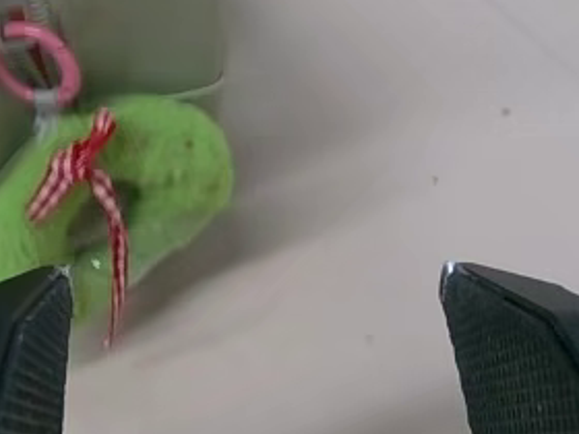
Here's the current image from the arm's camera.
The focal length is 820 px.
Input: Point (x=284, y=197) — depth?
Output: 27.7 centimeters
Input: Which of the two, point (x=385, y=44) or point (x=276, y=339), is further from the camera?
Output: point (x=385, y=44)
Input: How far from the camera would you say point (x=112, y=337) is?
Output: 24.1 centimeters
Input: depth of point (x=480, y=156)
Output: 30.1 centimeters
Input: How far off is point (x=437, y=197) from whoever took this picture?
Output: 28.7 centimeters
